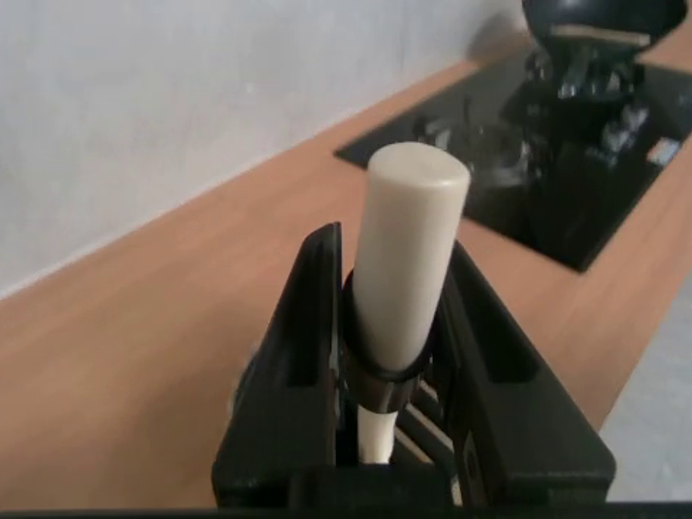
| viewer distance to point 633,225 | 60.3 cm |
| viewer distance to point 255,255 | 54.6 cm |
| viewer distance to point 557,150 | 72.5 cm |
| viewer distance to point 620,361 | 44.4 cm |
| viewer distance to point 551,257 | 55.1 cm |
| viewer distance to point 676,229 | 60.1 cm |
